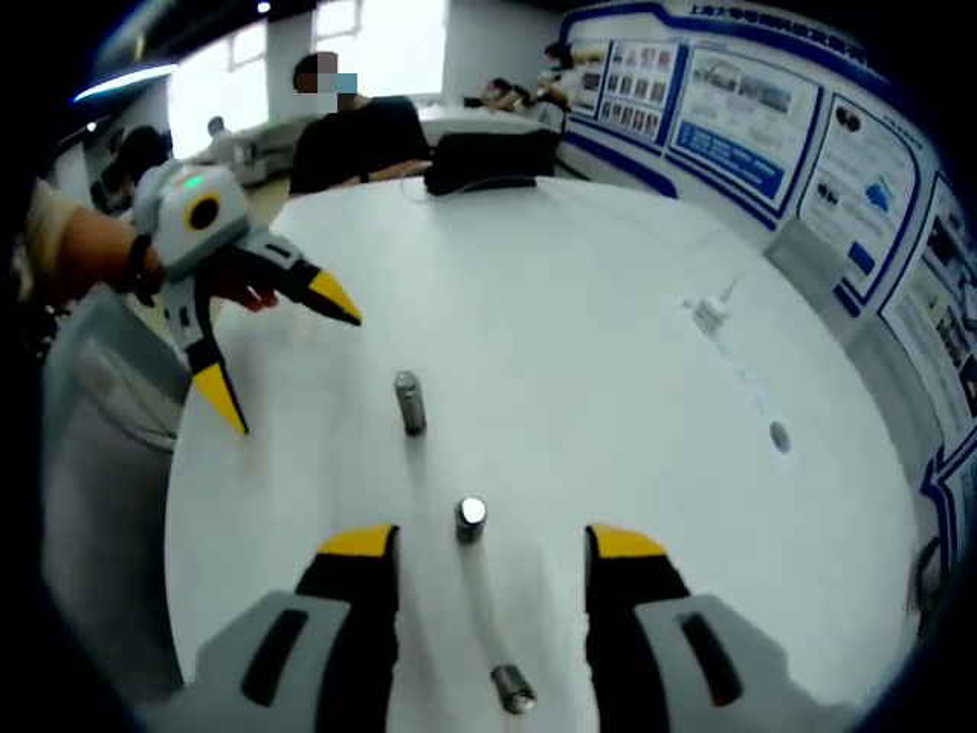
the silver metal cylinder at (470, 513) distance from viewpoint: 13.5 centimeters
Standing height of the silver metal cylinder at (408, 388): 5.7 centimeters
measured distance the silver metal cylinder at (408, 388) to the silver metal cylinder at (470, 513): 8.0 centimeters
